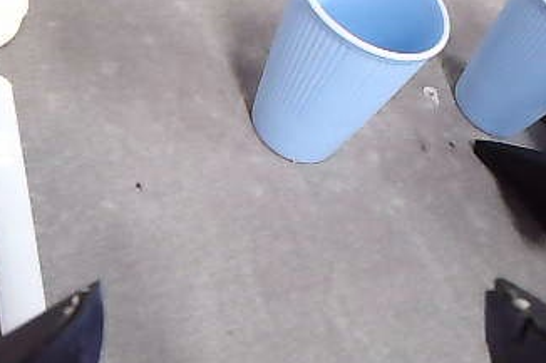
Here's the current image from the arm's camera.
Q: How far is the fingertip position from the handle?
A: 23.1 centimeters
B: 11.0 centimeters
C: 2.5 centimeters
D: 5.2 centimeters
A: A
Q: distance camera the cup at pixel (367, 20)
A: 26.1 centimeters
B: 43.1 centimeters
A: B
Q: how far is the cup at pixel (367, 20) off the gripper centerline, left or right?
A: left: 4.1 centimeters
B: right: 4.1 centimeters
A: B
